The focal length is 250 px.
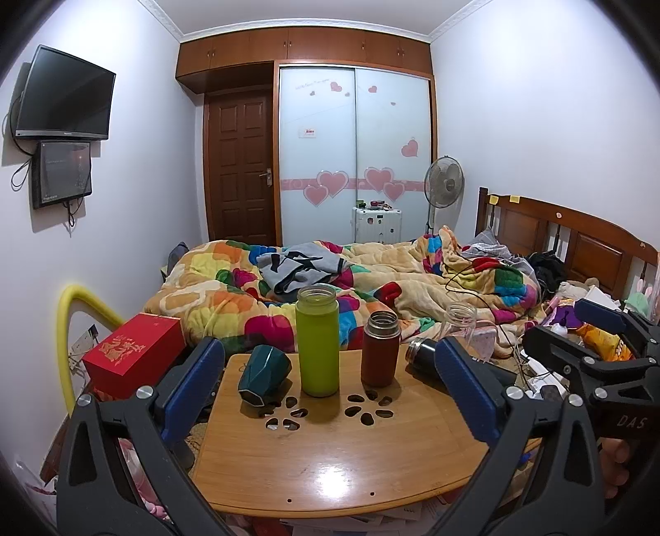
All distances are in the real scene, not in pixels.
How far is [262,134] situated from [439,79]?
1.993 metres

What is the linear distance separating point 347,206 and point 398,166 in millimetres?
632

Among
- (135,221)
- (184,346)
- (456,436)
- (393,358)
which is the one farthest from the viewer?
(135,221)

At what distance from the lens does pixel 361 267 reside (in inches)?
40.74

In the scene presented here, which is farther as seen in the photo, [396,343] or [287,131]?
[287,131]

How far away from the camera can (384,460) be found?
25.7 centimetres

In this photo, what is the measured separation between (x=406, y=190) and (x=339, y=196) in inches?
25.71

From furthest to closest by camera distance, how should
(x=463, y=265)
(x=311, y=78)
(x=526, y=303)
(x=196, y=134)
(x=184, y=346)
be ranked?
(x=196, y=134) > (x=311, y=78) > (x=463, y=265) > (x=526, y=303) > (x=184, y=346)

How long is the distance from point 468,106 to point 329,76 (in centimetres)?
126.9

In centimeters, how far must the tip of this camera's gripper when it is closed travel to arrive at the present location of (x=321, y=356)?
24.5

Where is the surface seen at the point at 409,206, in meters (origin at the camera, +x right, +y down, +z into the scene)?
(0.770, -0.590, 2.358)

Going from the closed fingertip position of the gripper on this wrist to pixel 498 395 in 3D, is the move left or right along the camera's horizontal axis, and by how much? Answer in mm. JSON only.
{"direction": "right", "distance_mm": 61}

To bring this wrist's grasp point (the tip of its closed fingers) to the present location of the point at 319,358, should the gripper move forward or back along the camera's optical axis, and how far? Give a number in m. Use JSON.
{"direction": "forward", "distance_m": 0.225}

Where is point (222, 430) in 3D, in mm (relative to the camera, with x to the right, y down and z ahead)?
(-162, 246, 298)

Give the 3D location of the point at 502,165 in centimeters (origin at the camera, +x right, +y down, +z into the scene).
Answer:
(117.3, -69.4, 134.3)

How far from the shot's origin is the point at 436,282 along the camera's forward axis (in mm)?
972

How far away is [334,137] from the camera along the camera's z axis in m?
2.104

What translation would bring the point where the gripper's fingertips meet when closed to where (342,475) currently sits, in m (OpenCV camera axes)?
(0.015, 0.228, 0.109)

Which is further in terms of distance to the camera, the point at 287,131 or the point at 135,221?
the point at 287,131

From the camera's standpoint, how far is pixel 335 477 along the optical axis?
0.236m

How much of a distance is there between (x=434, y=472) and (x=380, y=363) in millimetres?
198

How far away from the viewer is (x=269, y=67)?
1846 mm

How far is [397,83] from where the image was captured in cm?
193.7

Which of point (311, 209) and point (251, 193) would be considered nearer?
point (311, 209)

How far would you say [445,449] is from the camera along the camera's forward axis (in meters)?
0.259

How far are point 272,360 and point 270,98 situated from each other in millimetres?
2921

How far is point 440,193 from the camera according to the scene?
1.811 meters
